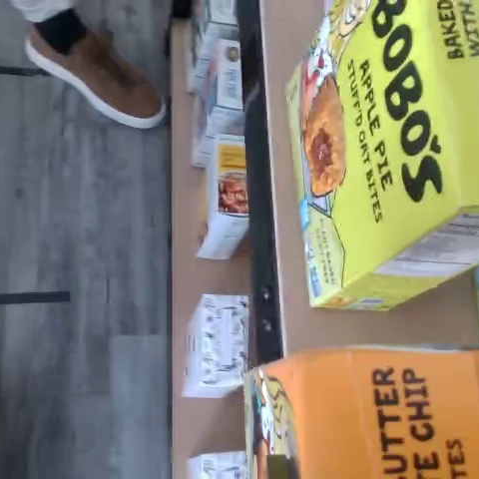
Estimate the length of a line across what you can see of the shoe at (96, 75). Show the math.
Real span ~ 10.1 cm
Opposite edges: (83, 94), (114, 51)
Apparent span = sqrt((114 - 83)**2 + (94 - 51)**2) = 53 px
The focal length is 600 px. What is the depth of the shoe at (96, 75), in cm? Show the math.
Depth = focal length * real span / apparent span = 600 * 10.1 / 53 = 114.3 cm
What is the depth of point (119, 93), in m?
1.15
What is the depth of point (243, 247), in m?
1.06
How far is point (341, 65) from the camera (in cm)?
31.2
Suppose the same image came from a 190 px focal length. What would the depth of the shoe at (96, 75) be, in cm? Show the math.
Depth = focal length * real span / apparent span = 190 * 10.1 / 53 = 36.2 cm
